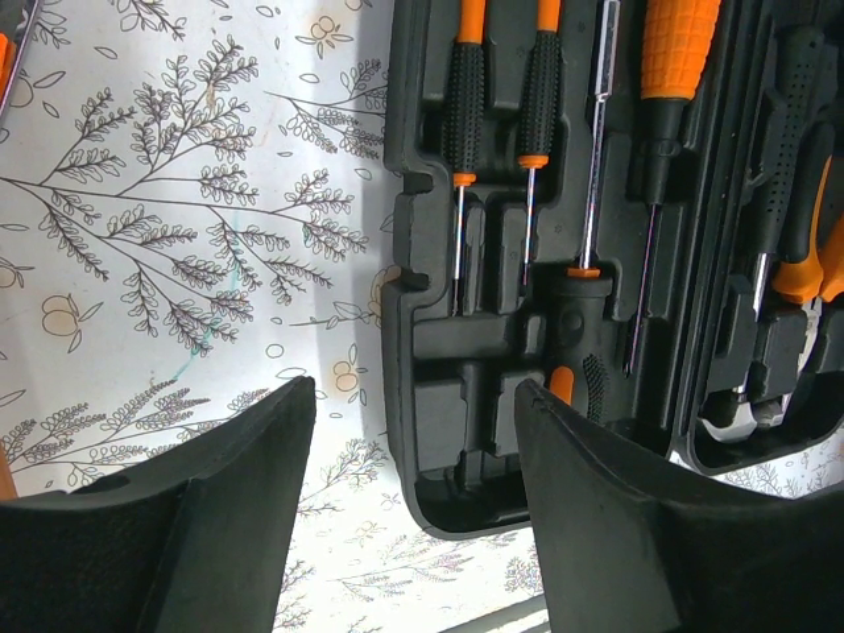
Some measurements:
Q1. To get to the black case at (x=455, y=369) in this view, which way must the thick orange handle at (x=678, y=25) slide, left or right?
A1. Left

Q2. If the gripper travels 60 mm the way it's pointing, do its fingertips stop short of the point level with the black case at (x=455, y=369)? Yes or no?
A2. No

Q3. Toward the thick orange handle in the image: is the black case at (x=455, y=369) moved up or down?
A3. Up

